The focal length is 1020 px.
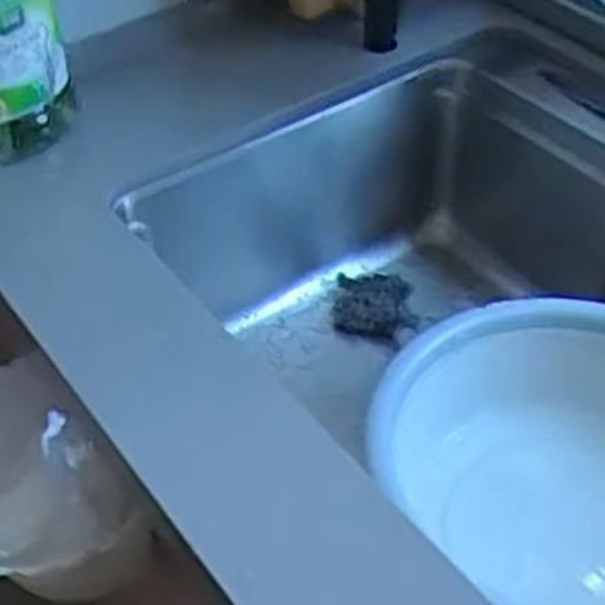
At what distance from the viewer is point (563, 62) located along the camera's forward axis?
102.6cm

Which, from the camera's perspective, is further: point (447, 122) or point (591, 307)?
point (447, 122)

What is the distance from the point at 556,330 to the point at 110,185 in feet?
1.327

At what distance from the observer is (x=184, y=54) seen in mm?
1039

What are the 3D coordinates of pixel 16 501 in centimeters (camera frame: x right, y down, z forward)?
(-20.4, 14.2, 72.9)

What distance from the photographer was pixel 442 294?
1.061m

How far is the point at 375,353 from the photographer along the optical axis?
1.010 m

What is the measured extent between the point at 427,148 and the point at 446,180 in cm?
4.1

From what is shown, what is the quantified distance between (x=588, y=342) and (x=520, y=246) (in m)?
0.198

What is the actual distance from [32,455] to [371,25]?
1.744 ft

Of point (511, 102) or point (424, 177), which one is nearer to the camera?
point (511, 102)

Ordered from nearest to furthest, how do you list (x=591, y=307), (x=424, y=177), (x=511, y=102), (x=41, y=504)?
1. (x=41, y=504)
2. (x=591, y=307)
3. (x=511, y=102)
4. (x=424, y=177)

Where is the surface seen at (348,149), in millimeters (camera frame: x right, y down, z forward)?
(48, -162, 1081)

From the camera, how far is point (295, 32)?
1029 millimetres

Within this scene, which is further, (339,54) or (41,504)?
(339,54)

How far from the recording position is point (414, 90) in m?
0.998

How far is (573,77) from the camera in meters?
0.990

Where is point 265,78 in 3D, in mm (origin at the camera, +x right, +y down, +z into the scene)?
(-35, -214, 969)

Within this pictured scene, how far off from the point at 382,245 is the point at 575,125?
0.250 m

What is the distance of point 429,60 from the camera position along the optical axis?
0.969 meters

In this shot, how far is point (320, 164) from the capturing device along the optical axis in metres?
1.103

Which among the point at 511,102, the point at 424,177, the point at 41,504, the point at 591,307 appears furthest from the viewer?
the point at 424,177

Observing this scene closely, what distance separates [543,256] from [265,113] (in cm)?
33.8
